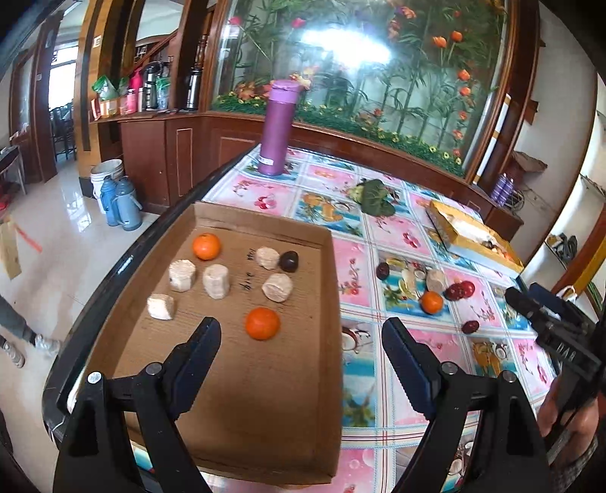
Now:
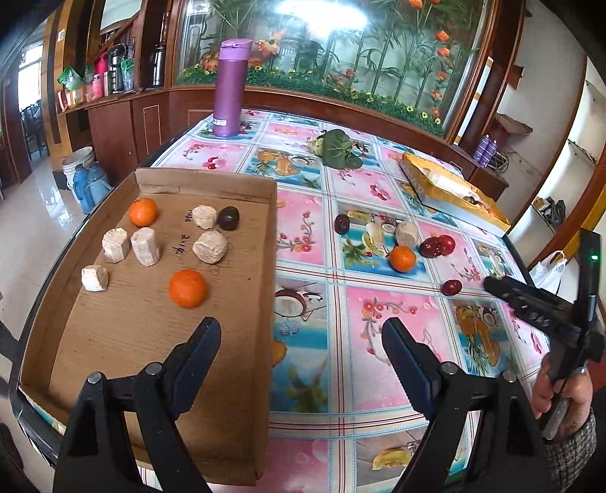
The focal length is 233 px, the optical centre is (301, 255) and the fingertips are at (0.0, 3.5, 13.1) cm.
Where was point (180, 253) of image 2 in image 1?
[247, 290]
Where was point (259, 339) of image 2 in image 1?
[325, 368]
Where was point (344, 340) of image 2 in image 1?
[387, 370]
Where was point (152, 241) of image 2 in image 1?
[225, 278]
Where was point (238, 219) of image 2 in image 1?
[297, 262]
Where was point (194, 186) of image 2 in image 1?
[254, 227]
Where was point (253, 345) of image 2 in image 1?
[317, 372]
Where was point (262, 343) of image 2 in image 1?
[329, 372]
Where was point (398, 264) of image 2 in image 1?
[428, 307]
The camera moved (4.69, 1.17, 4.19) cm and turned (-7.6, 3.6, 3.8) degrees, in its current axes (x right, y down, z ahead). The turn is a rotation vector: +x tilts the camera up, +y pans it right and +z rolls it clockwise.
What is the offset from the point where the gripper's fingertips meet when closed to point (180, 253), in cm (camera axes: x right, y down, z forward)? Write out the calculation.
In image 1: (247, 290)
Lens distortion: too large to triangulate
Estimated depth: about 21.4 cm
Right of the camera: about -12.3 cm
Down from the camera: about -0.2 cm
Offset = (right, down, depth) - fingertips = (-12.3, -0.2, 21.4) - (0.0, 3.5, 13.1) = (-12.3, -3.7, 8.3) cm
Between the fingers? no
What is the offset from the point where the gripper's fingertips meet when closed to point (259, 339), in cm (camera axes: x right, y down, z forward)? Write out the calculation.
In image 1: (325, 368)
Lens distortion: too large to triangulate
Estimated depth: about 17.3 cm
Right of the camera: about -3.3 cm
Down from the camera: about 6.6 cm
Offset = (right, down, depth) - fingertips = (-3.3, 6.6, 17.3) - (0.0, 3.5, 13.1) = (-3.3, 3.1, 4.2) cm
Between the fingers? no
